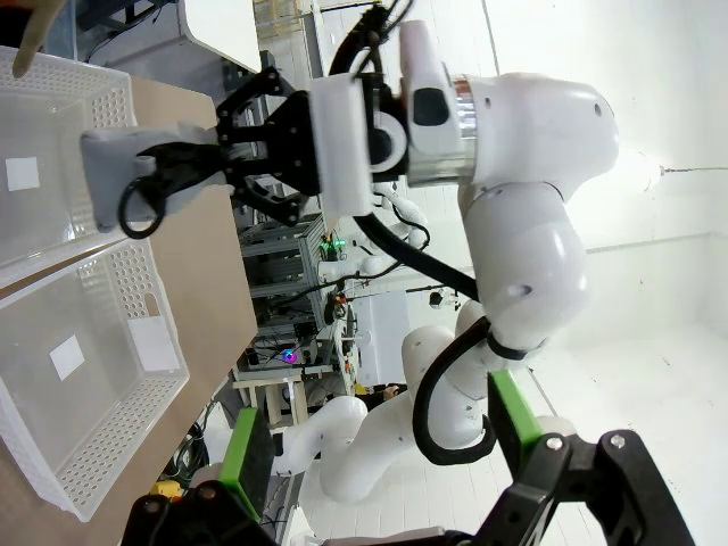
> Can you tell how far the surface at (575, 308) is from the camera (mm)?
277 millimeters
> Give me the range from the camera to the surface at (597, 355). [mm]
4008 millimeters
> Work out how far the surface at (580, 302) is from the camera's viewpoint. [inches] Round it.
11 inches
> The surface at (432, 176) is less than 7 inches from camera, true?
no
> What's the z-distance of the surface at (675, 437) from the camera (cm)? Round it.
250 centimeters
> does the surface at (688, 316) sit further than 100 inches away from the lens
yes
